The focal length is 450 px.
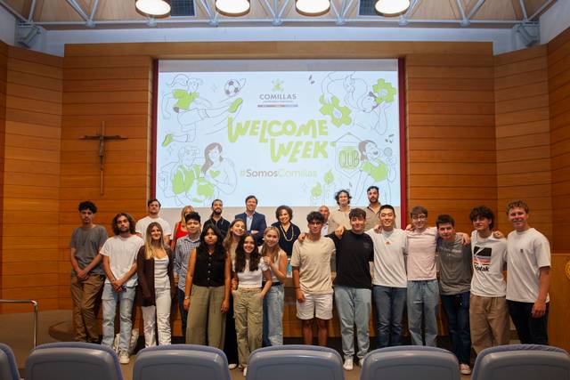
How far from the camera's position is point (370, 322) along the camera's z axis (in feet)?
15.0

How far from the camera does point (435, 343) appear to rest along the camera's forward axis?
13.9 feet

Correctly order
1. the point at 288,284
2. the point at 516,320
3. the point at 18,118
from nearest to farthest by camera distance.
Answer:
the point at 516,320 → the point at 288,284 → the point at 18,118

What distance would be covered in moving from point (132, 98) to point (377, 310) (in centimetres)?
518

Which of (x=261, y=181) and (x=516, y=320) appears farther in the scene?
(x=261, y=181)

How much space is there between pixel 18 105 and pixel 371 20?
5837 mm

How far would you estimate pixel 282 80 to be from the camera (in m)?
7.40

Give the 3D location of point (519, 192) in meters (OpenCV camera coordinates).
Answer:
(3.59, 0.04, 6.95)

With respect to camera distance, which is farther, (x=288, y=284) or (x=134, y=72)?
(x=134, y=72)

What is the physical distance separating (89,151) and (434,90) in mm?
5609

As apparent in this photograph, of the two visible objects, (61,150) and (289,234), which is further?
(61,150)

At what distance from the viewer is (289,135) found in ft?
24.1

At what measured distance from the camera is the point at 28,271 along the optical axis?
6984 mm

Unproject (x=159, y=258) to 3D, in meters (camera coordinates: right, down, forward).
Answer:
(-1.23, 0.68, 4.48)

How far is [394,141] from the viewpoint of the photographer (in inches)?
289

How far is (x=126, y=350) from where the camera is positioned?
438cm

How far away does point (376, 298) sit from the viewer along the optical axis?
14.2ft

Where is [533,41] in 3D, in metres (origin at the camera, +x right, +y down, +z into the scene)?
(4.20, -2.51, 7.67)

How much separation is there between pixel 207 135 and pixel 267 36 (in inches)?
81.6

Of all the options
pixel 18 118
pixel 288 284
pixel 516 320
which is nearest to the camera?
pixel 516 320

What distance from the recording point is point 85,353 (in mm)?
1712

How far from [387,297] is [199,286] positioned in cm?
178

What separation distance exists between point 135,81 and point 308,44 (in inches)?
112
